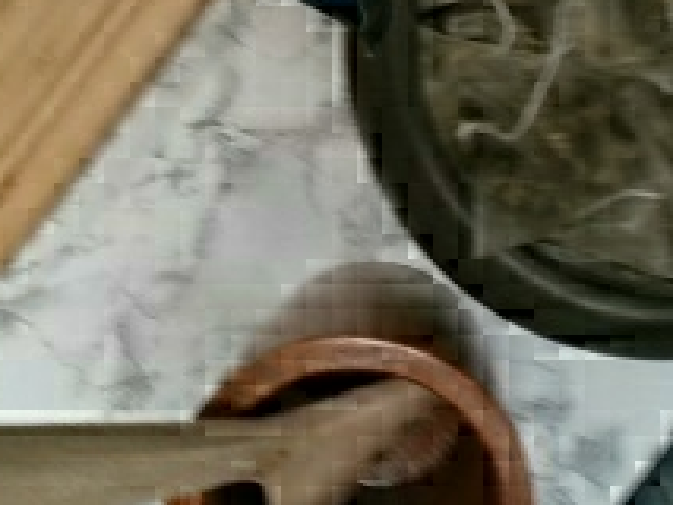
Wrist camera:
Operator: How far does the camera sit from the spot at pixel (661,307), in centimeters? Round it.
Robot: 23
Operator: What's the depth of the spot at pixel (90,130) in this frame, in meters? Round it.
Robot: 0.37
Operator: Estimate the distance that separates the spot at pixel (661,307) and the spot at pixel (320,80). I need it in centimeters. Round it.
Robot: 18
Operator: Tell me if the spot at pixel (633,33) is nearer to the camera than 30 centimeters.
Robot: yes
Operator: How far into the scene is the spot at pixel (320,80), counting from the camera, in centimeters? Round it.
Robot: 37
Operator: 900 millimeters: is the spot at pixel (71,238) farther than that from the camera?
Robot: no
